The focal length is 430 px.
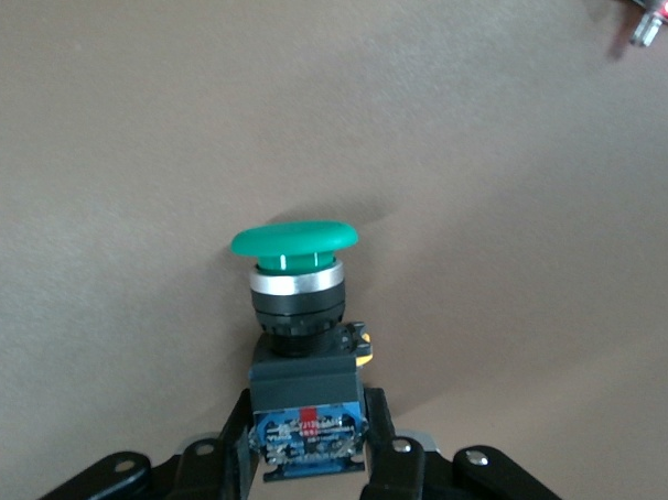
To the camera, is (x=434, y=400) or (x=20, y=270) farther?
(x=434, y=400)

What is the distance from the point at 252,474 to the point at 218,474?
1.88 inches

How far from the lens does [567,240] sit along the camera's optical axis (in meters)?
0.16

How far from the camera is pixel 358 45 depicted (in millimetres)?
142

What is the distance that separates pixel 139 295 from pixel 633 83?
192 mm

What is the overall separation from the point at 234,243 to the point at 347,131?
0.06 m

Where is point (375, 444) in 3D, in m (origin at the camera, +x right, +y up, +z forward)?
(0.012, -0.056, 0.123)

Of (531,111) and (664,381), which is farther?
(664,381)

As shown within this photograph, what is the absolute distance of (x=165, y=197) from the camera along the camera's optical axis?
144 mm

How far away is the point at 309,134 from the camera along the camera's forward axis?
145 mm

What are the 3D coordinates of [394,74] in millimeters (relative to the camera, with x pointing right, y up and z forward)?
(20, 60, 145)

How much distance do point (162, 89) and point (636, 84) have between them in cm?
16.7

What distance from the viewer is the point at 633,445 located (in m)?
0.18

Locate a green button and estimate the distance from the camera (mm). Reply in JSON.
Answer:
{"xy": [297, 313], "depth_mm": 126}

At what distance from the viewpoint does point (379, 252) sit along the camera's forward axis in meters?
0.15

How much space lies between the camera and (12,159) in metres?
0.14

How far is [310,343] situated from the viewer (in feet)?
0.43
